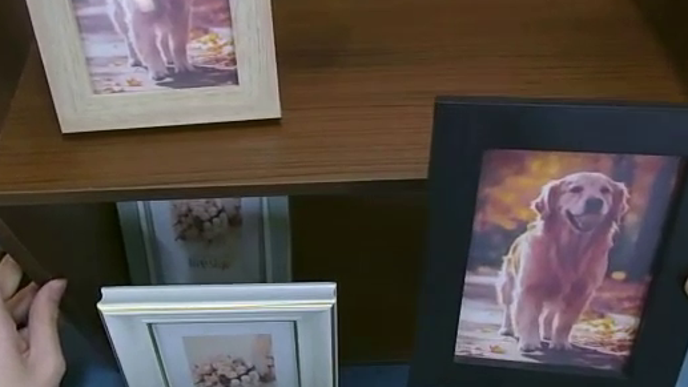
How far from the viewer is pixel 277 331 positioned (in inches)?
16.55

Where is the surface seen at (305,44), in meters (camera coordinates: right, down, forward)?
(-0.024, -0.101, 0.391)

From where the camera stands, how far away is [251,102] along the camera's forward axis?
0.329m

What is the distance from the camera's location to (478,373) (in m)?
0.305

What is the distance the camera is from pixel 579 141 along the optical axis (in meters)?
0.256

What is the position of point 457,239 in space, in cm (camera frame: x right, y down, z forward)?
(4.7, 2.2, 26.9)

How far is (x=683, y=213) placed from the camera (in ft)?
0.855

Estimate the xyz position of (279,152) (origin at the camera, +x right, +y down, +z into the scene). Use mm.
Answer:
(-35, -24, 335)

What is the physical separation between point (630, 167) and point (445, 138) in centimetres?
7.4

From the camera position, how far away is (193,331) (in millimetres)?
419

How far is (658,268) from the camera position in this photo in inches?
10.78

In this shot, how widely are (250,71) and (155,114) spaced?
0.056 m

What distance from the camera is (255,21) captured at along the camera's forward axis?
314 millimetres

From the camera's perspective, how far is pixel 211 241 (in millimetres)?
546
